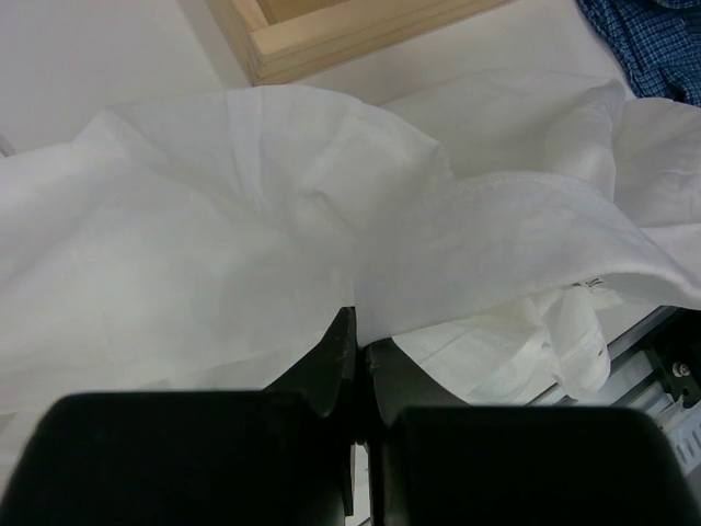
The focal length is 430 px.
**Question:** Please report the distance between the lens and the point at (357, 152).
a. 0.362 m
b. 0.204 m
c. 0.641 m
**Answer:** b

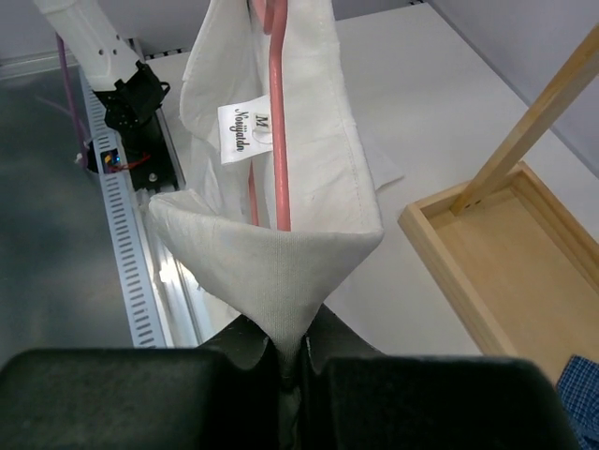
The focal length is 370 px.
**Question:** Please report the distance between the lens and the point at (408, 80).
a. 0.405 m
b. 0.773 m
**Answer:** b

